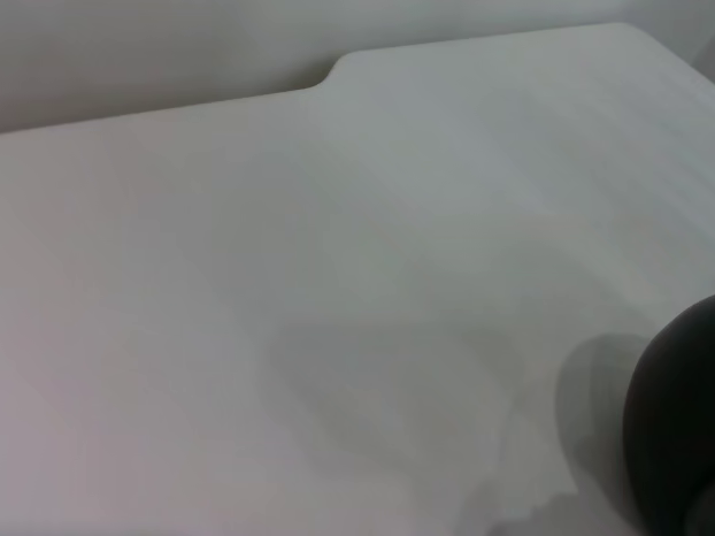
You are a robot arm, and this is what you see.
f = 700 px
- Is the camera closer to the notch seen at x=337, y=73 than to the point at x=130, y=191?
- No.
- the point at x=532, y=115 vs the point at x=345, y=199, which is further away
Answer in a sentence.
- For the point at x=532, y=115 versus the point at x=345, y=199, the deeper object is the point at x=532, y=115.
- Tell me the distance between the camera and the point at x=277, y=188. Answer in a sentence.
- In camera coordinates, the point at x=277, y=188 has a depth of 309 millimeters.
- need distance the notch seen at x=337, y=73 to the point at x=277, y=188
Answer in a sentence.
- As the crow flies, the notch seen at x=337, y=73 to the point at x=277, y=188 is 105 millimeters.
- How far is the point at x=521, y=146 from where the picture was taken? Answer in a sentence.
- In this image, the depth of the point at x=521, y=146 is roughly 398 millimeters.
